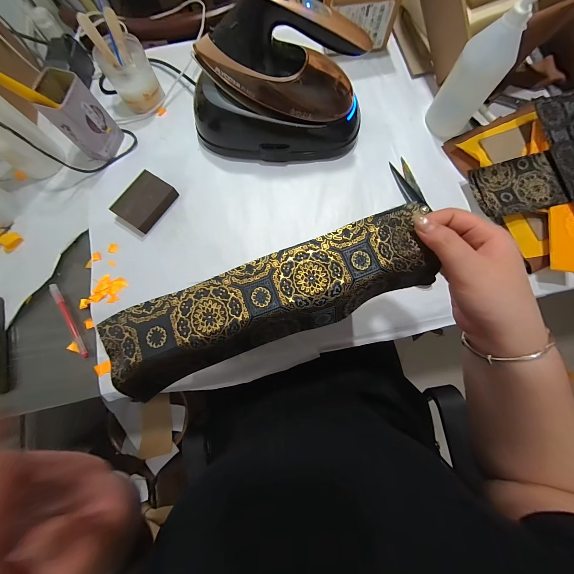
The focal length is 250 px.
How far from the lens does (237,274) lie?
0.22 metres

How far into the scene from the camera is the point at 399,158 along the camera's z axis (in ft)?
1.56

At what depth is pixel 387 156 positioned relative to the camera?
1.569 ft

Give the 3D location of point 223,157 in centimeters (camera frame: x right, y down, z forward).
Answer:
(-12.4, -25.4, 48.8)

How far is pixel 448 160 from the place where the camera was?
473 millimetres

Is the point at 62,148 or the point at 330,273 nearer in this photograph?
the point at 330,273

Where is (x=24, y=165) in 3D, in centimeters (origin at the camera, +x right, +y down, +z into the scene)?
(-47.5, -21.9, 45.0)

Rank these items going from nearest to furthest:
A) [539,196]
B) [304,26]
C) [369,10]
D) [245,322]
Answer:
[245,322] → [304,26] → [539,196] → [369,10]

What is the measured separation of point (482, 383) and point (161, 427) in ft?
2.92

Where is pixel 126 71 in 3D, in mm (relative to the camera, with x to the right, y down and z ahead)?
(-295, -396, 457)

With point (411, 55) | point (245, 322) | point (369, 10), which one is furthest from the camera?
point (411, 55)

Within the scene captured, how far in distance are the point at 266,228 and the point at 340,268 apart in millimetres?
262

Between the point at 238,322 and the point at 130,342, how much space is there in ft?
0.30

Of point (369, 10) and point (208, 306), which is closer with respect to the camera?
point (208, 306)

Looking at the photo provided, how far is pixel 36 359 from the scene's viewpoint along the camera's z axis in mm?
455

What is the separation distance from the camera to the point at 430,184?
1.530 ft

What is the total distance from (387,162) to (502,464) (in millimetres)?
480

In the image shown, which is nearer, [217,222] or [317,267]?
[317,267]

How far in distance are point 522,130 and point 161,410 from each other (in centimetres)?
115.3

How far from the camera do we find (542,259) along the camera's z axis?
40.8 cm

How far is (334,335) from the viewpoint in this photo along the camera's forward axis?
41.6cm

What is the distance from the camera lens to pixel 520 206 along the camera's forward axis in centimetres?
41.7

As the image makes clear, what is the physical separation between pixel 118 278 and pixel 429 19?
75.5 cm
